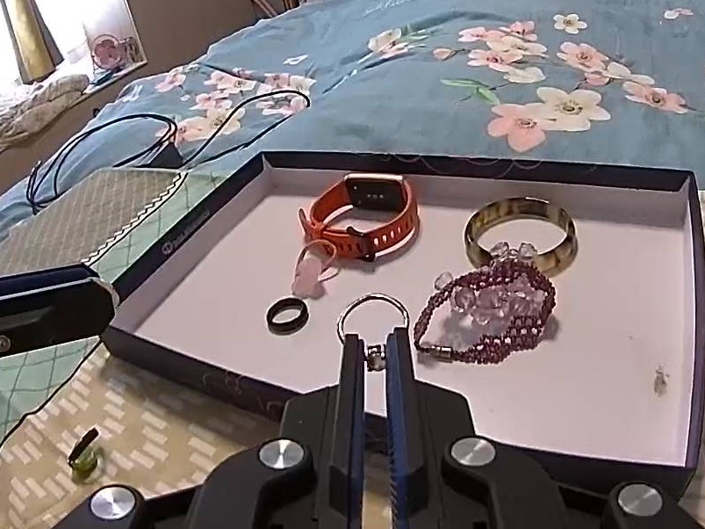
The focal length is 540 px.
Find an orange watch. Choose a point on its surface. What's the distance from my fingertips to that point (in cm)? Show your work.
Where the fingertips would meet: at (374, 366), depth ≈ 12.9 cm
Orange watch: at (359, 190), depth ≈ 34.3 cm
Ahead = object depth - fingertip depth = 34.3 - 12.9 = 21.4 cm
Right of the fingertips ≈ -0.8 cm
Down from the fingertips ≈ -5.4 cm
Total distance = √(ahead² + right² + down²) = √(21.4² + (-0.8)² + (-5.4)²) = 22.1 cm
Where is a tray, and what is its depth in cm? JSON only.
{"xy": [584, 400], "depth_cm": 19.8}
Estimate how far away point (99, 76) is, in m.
2.254
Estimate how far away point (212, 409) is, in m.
0.237
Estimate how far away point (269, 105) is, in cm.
91.6
